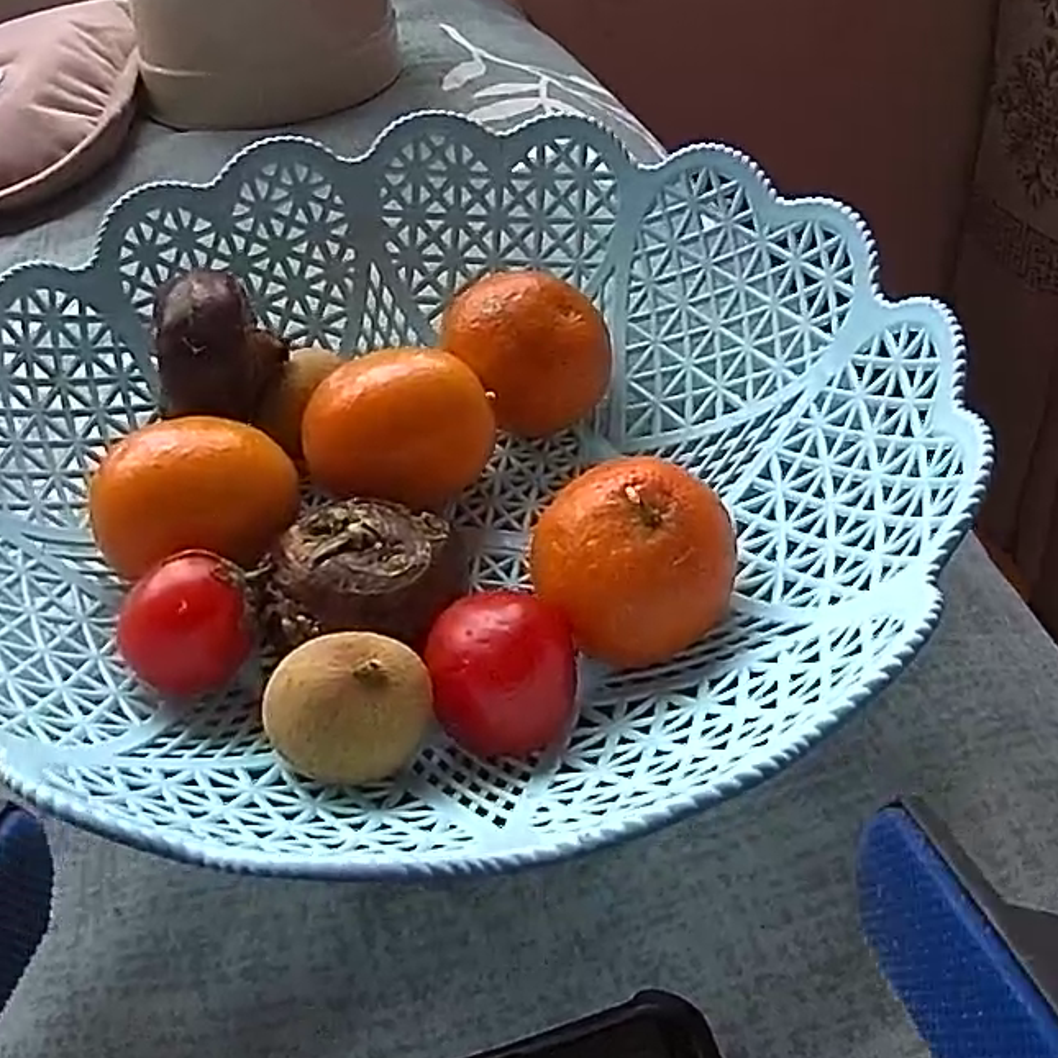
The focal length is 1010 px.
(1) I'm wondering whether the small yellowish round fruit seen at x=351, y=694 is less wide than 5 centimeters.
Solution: yep
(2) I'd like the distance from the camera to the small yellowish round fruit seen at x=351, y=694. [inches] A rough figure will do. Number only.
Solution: 6
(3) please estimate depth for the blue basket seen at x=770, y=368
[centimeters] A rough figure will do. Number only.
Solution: 22
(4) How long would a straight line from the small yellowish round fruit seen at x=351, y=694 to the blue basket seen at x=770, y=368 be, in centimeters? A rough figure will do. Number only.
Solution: 13
